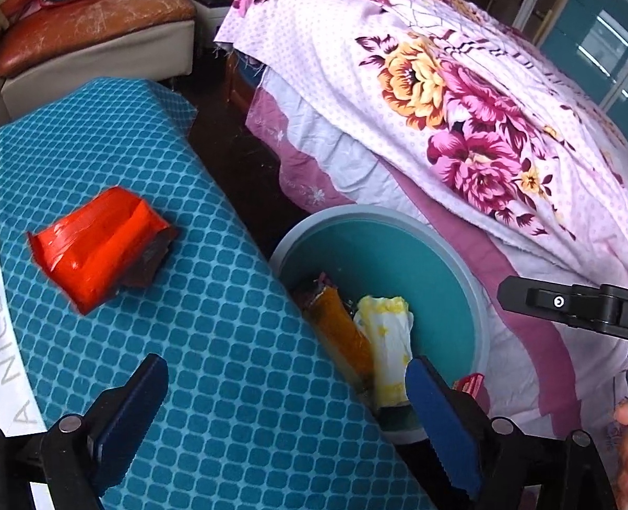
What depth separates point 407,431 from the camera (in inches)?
8.85

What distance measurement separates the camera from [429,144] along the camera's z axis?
35.2cm

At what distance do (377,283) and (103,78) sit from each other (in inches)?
17.72

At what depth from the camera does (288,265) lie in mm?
306

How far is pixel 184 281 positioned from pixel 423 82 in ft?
1.177

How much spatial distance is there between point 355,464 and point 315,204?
0.532 meters

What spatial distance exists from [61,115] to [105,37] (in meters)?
0.687

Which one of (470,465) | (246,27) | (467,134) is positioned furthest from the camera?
(246,27)

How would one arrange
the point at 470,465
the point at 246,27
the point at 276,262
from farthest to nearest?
the point at 246,27 → the point at 276,262 → the point at 470,465

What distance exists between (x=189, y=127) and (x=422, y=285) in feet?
1.260

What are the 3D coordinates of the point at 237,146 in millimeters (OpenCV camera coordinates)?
(-243, -356, 986)

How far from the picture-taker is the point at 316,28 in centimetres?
40.8

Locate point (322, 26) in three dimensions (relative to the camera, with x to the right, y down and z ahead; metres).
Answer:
(0.022, -0.352, 0.403)

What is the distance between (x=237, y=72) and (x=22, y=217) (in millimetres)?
674

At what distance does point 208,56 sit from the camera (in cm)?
113.2

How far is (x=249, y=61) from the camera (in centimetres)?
56.2

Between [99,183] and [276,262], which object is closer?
[99,183]

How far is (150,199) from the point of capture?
0.214 m

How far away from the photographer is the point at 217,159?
954 mm

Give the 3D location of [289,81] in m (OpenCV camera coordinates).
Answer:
(-0.037, -0.304, 0.501)

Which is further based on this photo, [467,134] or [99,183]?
[467,134]

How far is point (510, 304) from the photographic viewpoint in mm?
151

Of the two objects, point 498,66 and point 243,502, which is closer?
point 243,502
